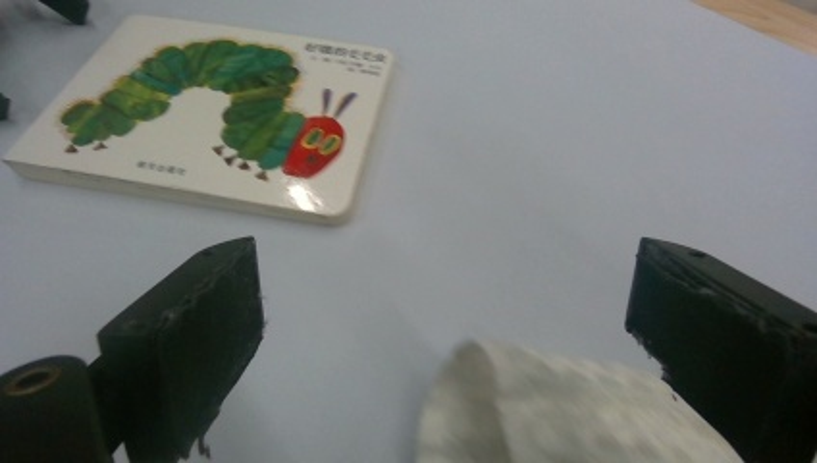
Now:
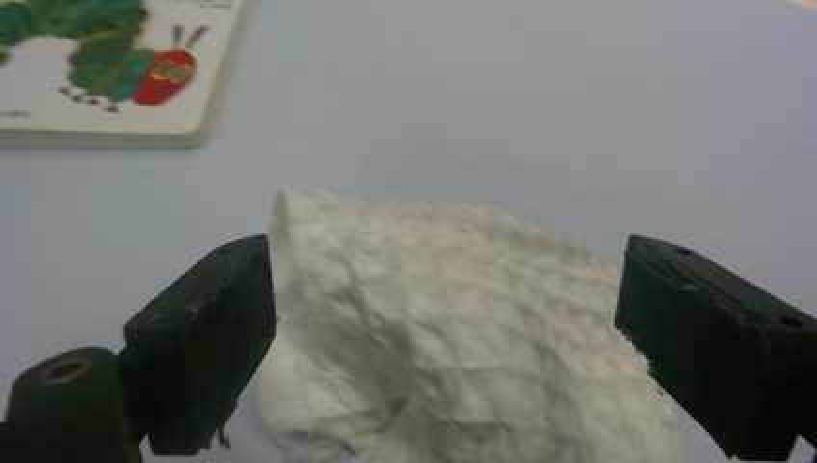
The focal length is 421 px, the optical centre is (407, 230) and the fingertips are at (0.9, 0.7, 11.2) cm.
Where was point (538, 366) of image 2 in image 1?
out of view
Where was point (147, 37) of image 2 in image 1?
[297, 99]
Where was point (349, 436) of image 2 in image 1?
out of view
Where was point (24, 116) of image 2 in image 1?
[179, 174]
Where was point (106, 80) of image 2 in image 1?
[257, 142]
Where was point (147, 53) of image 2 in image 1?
[297, 117]
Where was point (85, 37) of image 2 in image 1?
[239, 93]
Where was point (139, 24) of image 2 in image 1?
[290, 83]
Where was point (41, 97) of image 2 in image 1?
[195, 154]
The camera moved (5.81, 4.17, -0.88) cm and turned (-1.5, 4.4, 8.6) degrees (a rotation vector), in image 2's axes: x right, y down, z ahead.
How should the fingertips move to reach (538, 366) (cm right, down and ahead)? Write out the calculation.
In image 1: out of view, so can't triangulate
Depth ≈ 12.5 cm
Right of the camera = (x - centre x) · depth / focal length = (538 - 407) · 12.5 / 421 = 3.9 cm
Down from the camera = (y - centre y) · depth / focal length = (366 - 230) · 12.5 / 421 = 4.0 cm
From the fingertips = (right, down, depth) - fingertips = (3.9, 4.0, 12.5) - (0.9, 0.7, 11.2) = (3.0, 3.3, 1.3) cm
If I closed now, would that point be between the fingertips? no
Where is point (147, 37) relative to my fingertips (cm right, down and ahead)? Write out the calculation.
In image 1: (297, 99)
Lens distortion: small
Corrected for the turn = (297, 99) rotated by (1.5, -4.4, -8.6) degrees = (241, 104)
Shift in x = 241 - 147 = 94 px
Pixels from centre = 241 - 407 = -166 px
Depth = (focal length · move right - pixels from centre · move ahead) / shift = (421 · 5.81 - (-166) · (-0.88)) / 94 = (2446.01 - 146.08) / 94 = 2299.93 / 94 = 24.5 cm
Right of the camera ≈ -15.3 cm
Down from the camera ≈ -11.4 cm
From the fingertips = (right, down, depth) - fingertips = (-15.3, -11.4, 24.5) - (0.9, 0.7, 11.2) = (-16.2, -12.1, 13.3) cm
If I closed now, would that point be between the fingertips? no
